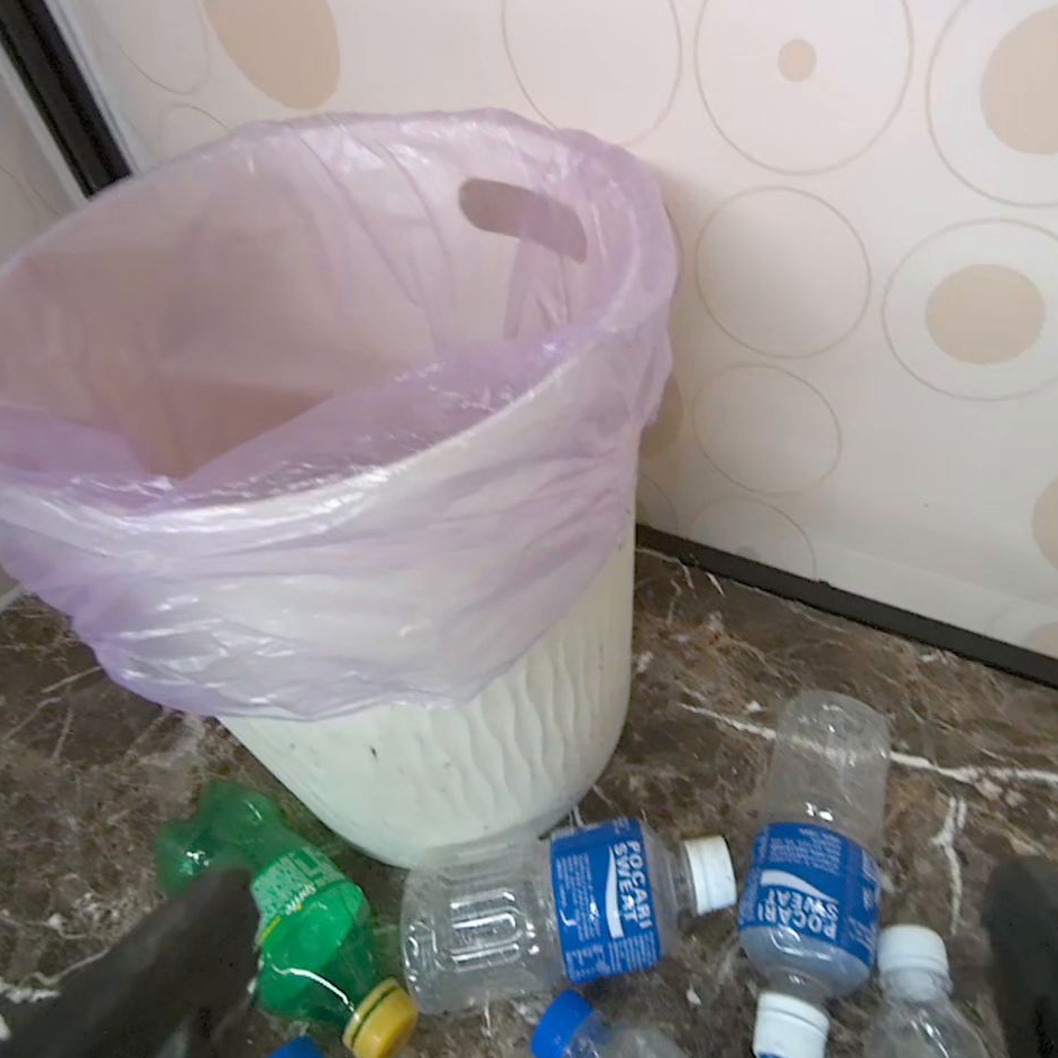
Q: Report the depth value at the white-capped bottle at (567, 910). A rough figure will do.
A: About 35 centimetres
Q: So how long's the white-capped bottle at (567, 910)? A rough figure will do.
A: About 16 centimetres
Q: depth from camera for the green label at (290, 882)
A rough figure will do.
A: About 37 centimetres
